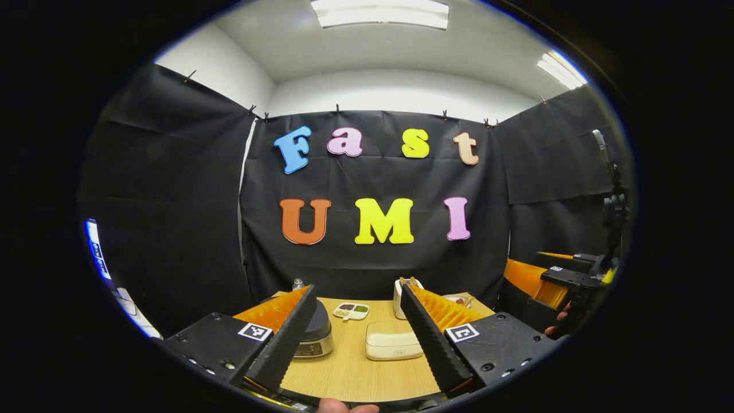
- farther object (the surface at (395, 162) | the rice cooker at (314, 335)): the surface at (395, 162)
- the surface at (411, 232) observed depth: 38.4 inches
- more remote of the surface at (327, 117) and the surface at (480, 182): the surface at (327, 117)
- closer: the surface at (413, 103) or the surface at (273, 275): the surface at (273, 275)
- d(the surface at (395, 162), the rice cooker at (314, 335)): 39.2 inches
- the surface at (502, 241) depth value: 33.7 inches
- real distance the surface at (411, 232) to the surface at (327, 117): 38.6 inches
